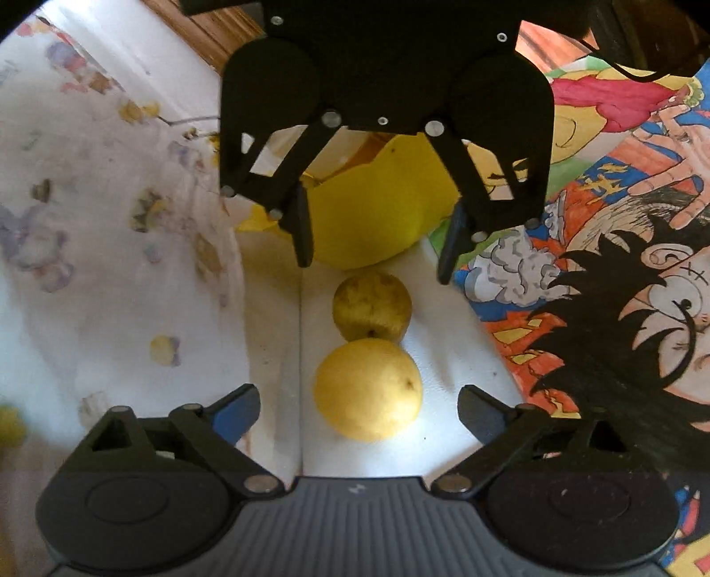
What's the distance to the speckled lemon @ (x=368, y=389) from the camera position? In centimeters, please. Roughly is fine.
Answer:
15 centimeters
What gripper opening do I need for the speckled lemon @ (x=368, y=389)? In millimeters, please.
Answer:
52 millimeters
